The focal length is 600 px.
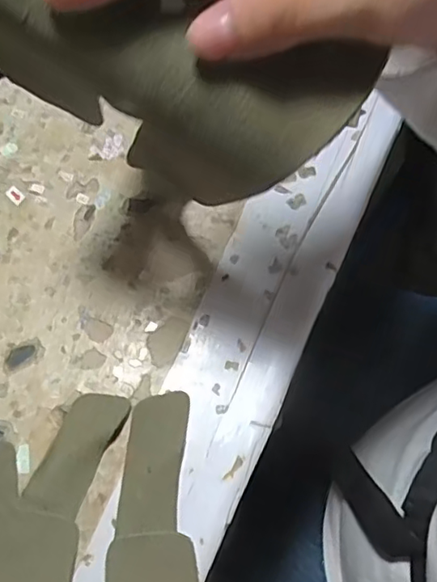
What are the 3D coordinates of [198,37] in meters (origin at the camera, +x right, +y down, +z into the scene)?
(-0.006, -0.076, 0.189)

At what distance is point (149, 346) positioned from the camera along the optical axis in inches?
12.80

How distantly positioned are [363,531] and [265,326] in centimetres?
15.7

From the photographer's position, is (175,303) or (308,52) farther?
(175,303)

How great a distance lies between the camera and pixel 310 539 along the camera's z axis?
0.464 meters

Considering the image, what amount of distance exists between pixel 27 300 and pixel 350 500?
0.810 feet

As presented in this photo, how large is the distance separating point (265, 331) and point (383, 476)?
0.136 meters

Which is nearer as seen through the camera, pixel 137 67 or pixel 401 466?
pixel 137 67

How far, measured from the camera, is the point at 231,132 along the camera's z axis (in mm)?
207

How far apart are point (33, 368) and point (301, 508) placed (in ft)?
0.878

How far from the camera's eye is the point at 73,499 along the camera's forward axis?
0.291 meters

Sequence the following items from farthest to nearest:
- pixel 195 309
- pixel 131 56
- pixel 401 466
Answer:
pixel 401 466, pixel 195 309, pixel 131 56

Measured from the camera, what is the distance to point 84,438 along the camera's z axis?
30.2cm

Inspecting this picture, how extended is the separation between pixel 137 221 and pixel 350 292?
0.268 meters

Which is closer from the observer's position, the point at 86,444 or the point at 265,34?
the point at 265,34

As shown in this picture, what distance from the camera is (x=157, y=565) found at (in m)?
0.280

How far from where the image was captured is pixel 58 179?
0.363m

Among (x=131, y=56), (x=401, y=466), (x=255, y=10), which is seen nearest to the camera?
(x=255, y=10)

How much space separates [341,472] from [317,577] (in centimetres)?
9.6

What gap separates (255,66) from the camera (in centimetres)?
19.2

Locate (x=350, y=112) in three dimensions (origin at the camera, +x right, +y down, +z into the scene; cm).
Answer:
(4.2, -5.7, 20.0)

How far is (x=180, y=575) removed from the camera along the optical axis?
278mm

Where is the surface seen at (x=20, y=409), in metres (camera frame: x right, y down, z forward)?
(-0.105, 0.063, 0.313)
